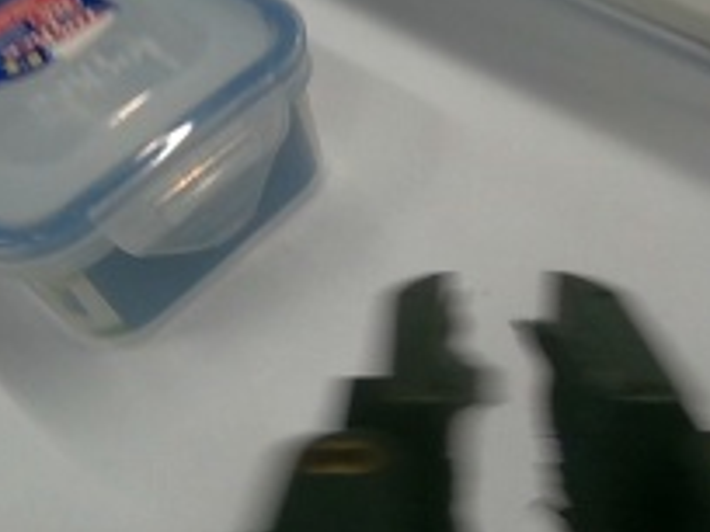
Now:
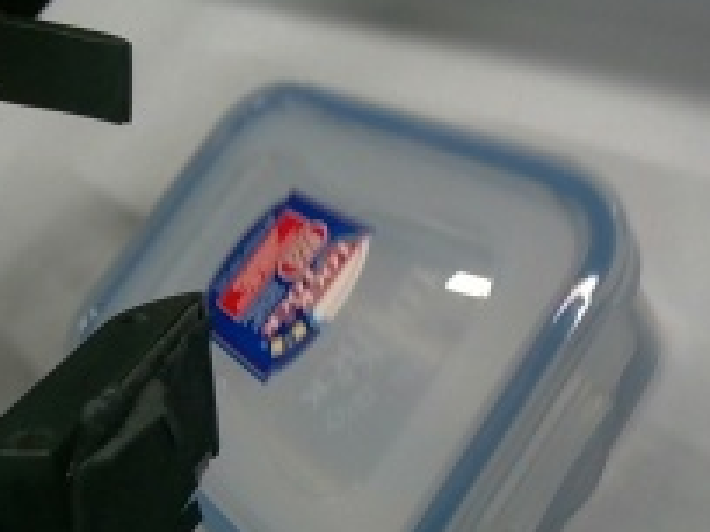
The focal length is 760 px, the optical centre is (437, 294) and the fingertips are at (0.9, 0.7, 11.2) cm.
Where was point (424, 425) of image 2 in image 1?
[117, 132]
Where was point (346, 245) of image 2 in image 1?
[92, 12]
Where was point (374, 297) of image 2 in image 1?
[105, 48]
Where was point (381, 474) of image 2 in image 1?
[71, 159]
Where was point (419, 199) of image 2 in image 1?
out of view
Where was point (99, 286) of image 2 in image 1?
out of view
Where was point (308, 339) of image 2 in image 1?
[41, 66]
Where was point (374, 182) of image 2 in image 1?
out of view
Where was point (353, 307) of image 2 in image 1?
[86, 52]
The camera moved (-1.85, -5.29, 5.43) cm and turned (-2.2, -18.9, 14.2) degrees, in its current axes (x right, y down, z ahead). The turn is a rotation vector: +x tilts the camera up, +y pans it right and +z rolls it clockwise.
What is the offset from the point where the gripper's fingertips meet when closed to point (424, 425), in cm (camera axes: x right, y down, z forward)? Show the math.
Same point in image 1: (117, 132)
Lens distortion: small
Corrected for the turn = (117, 132) rotated by (2.2, 18.9, -14.2) degrees = (351, 164)
Disparity in y = 164 - 425 = -261 px
Pixels from centre = 164 - 294 = -130 px
Depth = (focal length * move down - pixels from centre * move ahead) / disparity = (760 * (-5.29) - (-130) * 5.43) / (-261) = (-4020.4 - (-705.9)) / (-261) = -3314.5 / (-261) = 12.7 cm
Right of the camera = (x - centre x) * depth / focal length = (424 - 437) * 12.7 / 760 = -0.2 cm
Down from the camera = (y - centre y) * depth / focal length = (425 - 294) * 12.7 / 760 = 2.2 cm
Offset = (right, down, depth) - fingertips = (-0.2, 2.2, 12.7) - (0.9, 0.7, 11.2) = (-1.1, 1.5, 1.5) cm
Between the fingers? no
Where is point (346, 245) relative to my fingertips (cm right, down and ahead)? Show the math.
Same point in image 1: (92, 12)
Lens distortion: small
Corrected for the turn = (92, 12) rotated by (2.2, 18.9, -14.2) degrees = (304, 64)
Disparity in y = 64 - 245 = -181 px
Pixels from centre = 64 - 294 = -230 px
Depth = (focal length * move down - pixels from centre * move ahead) / disparity = (760 * (-5.29) - (-230) * 5.43) / (-181) = (-4020.4 - (-1248.9)) / (-181) = -2771.5 / (-181) = 15.3 cm
Right of the camera = (x - centre x) * depth / focal length = (346 - 437) * 15.3 / 760 = -1.8 cm
Down from the camera = (y - centre y) * depth / focal length = (245 - 294) * 15.3 / 760 = -1.0 cm
Offset = (right, down, depth) - fingertips = (-1.8, -1.0, 15.3) - (0.9, 0.7, 11.2) = (-2.7, -1.7, 4.1) cm
Between the fingers? no
